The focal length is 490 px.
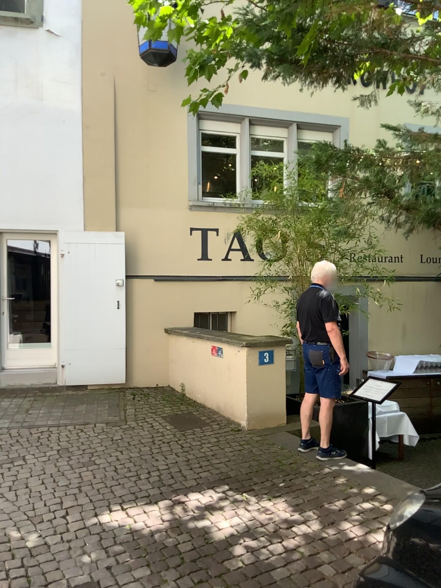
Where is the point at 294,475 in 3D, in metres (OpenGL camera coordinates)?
(0.58, -1.46, -3.89)

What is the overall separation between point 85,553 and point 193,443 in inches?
73.5

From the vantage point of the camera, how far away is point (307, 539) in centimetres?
296

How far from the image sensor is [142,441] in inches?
186

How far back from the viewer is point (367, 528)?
307 centimetres

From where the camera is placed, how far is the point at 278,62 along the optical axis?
14.1ft

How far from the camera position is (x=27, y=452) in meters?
4.45

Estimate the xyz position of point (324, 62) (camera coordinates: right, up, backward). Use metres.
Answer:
(0.85, 1.91, -4.04)

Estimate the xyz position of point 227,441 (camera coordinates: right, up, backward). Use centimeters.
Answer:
(6, -144, -473)

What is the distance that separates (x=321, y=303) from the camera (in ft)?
14.0

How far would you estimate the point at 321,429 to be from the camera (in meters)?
4.32

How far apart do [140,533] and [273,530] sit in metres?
0.84

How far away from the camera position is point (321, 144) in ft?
10.2

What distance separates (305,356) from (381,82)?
94.7 inches

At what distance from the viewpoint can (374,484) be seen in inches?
144
